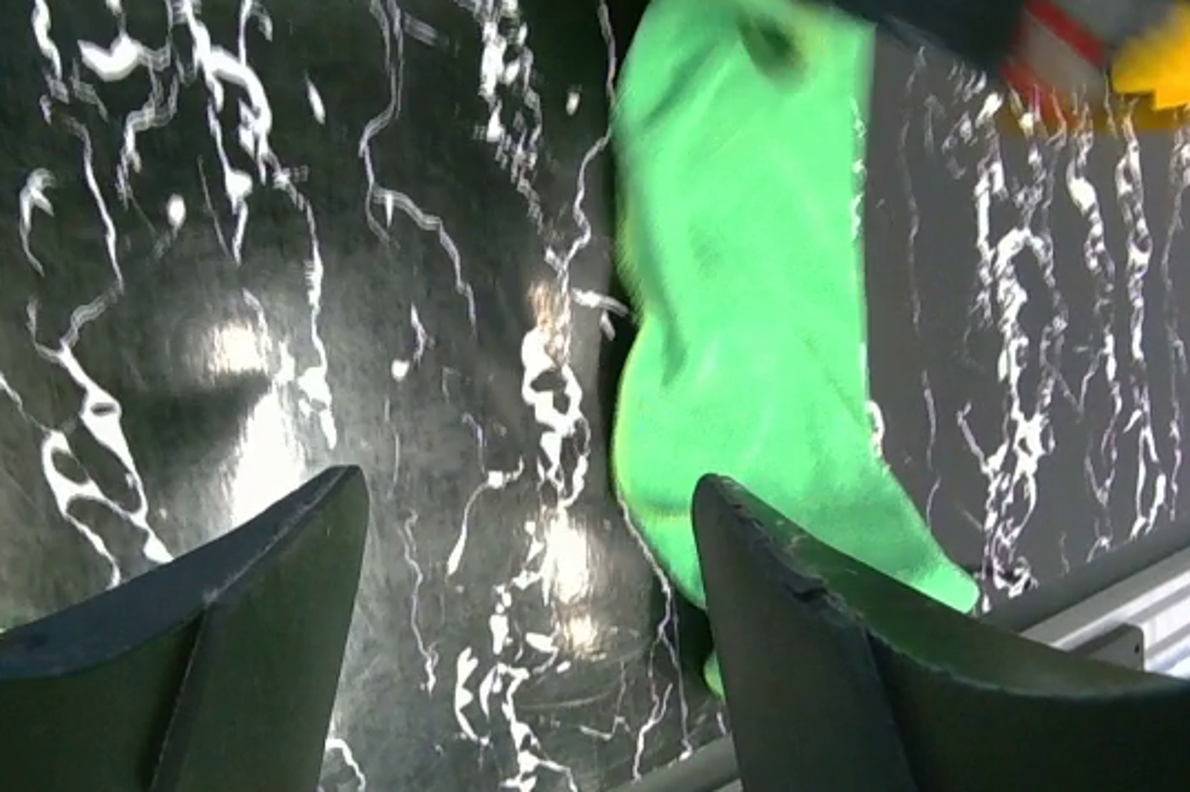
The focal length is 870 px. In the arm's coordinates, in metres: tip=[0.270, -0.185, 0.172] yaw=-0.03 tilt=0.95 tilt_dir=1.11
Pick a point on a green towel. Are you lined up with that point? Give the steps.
Green towel: at (746, 82)
Where the gripper would land if lowered straight down: (285, 423)
Error right in the picture ≈ 0.169 m
Error up in the picture ≈ 0.132 m
Picture right, in the arm's axes = (cos(yaw), sin(yaw)) = (cos(-0.03), sin(-0.03)) = (1.000, -0.030)
Picture up, in the arm's axes = (-sin(yaw), cos(yaw)) = (0.030, 1.000)
Move = error right * picture right + error up * picture up = 0.169 * (1.000, -0.030) + 0.132 * (0.030, 1.000) = (0.173, 0.127) m
Target = tip + move = (0.270, -0.185) + (0.173, 0.127) = (0.443, -0.058) m
Distance to move = sqrt(0.173^2 + 0.127^2) = 0.215 m
Lined up (within 0.02 m)? 0.215 >= 0.02, so no
